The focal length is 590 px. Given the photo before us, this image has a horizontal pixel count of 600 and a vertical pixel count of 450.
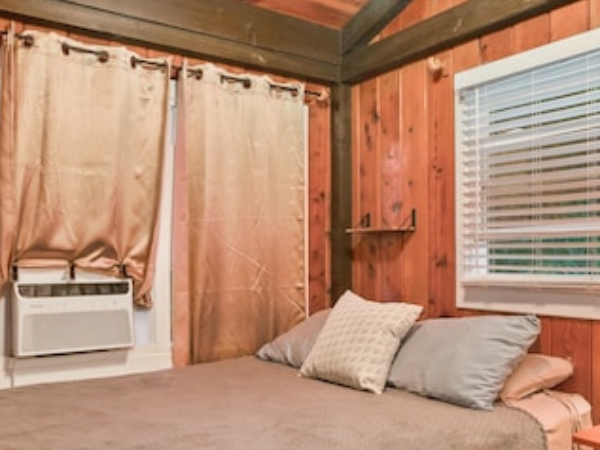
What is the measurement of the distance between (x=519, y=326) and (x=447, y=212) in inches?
32.6

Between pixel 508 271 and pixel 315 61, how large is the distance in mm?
1590

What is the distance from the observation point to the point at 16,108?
249cm

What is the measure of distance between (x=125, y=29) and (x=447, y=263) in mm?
1815

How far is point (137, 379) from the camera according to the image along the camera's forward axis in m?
2.48

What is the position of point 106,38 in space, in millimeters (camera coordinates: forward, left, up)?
(2762, 856, 833)

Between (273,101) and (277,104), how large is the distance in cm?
3

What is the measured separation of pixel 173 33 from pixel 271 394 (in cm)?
174

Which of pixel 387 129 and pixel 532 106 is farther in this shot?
pixel 387 129

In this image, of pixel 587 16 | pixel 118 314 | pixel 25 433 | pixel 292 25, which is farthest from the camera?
pixel 292 25

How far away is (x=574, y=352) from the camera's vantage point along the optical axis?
2179 mm

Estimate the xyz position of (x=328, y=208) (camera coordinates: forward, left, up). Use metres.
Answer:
(3.39, -0.17, 0.09)

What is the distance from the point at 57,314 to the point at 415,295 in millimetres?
1642

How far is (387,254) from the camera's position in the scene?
311 centimetres

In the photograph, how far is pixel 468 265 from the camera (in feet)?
8.64

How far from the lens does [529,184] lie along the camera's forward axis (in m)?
2.39

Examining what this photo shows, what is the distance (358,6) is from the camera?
10.5ft

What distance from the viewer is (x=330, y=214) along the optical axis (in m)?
3.39

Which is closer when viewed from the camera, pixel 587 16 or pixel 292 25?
pixel 587 16

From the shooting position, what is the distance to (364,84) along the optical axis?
3327 millimetres

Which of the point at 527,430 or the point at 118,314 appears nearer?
the point at 527,430

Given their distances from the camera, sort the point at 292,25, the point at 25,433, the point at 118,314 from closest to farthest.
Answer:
the point at 25,433
the point at 118,314
the point at 292,25

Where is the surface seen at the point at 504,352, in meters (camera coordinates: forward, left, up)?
(2.00, -0.73, -0.45)
